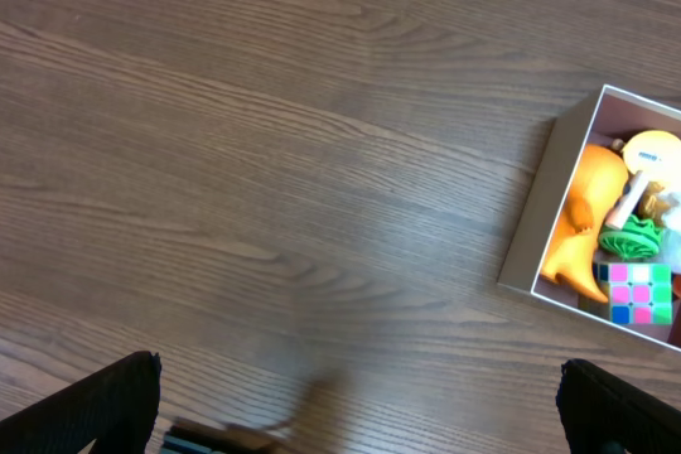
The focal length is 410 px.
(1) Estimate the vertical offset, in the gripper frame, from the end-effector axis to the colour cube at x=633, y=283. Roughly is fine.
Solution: The gripper's vertical error to the colour cube at x=633, y=283, expressed in its own frame, is 14 centimeters down.
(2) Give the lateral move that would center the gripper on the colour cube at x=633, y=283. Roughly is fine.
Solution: Roughly 25 centimeters to the right for the colour cube at x=633, y=283.
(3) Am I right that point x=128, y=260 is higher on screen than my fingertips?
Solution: Yes.
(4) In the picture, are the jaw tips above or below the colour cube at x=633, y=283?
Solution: In the picture, the jaw tips are below the colour cube at x=633, y=283.
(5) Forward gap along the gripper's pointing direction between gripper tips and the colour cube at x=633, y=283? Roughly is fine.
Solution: Around 24 centimeters to go.
